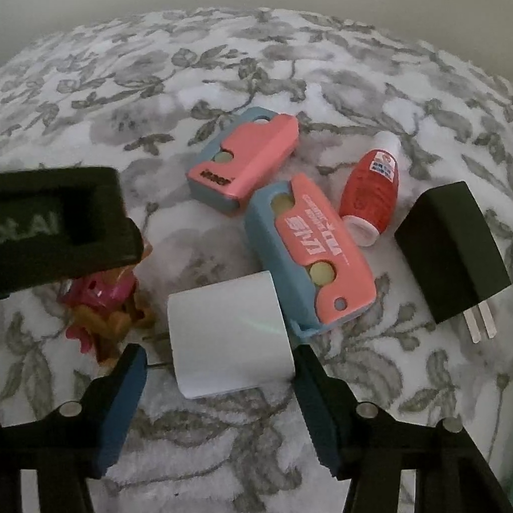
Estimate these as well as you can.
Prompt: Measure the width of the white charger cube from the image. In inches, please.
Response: Approximately 1.6 inches

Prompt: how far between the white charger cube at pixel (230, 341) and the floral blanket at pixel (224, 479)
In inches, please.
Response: Approximately 2.4 inches

